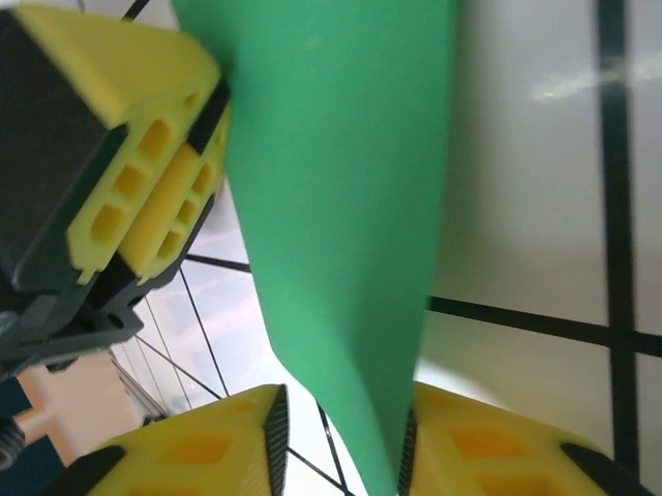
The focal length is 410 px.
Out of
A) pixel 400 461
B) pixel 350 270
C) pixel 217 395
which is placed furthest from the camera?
pixel 217 395

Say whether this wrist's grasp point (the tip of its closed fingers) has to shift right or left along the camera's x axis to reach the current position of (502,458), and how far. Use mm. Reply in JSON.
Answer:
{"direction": "right", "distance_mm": 23}

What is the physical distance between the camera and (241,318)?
183 millimetres

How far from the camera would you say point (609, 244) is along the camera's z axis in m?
0.06

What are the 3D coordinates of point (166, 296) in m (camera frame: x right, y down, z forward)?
(-0.106, 0.028, 0.262)

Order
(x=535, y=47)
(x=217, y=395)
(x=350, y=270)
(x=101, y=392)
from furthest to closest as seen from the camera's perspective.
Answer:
(x=101, y=392) > (x=217, y=395) > (x=350, y=270) > (x=535, y=47)

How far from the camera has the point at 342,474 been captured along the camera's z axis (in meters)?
0.17

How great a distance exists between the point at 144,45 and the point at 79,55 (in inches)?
0.66

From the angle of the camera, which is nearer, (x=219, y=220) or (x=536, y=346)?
(x=536, y=346)

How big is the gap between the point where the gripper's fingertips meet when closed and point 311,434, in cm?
9.4

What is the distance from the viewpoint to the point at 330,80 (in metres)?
0.09

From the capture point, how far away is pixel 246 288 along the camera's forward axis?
0.550 ft

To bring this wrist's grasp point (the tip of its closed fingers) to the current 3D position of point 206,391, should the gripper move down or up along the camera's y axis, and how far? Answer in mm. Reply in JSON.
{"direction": "down", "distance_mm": 61}

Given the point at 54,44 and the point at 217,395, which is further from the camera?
the point at 217,395

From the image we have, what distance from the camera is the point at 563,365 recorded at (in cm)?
7.7

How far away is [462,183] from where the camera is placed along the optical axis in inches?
3.06

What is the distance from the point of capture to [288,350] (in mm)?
152

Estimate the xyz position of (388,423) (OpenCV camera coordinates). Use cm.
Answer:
(1.2, 3.6, 8.5)

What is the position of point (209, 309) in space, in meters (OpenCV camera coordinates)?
(-0.062, 0.029, 0.210)

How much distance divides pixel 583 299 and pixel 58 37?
11.3 cm

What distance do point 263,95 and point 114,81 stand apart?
3.6cm

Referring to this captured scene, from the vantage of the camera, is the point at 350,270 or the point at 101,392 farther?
the point at 101,392

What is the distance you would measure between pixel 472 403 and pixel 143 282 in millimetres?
100

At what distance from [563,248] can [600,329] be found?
15mm

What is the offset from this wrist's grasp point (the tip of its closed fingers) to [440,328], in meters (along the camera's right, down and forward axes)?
(0.024, -0.017, 0.003)

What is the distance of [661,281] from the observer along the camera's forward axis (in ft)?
0.20

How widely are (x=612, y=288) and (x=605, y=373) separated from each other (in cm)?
1.7
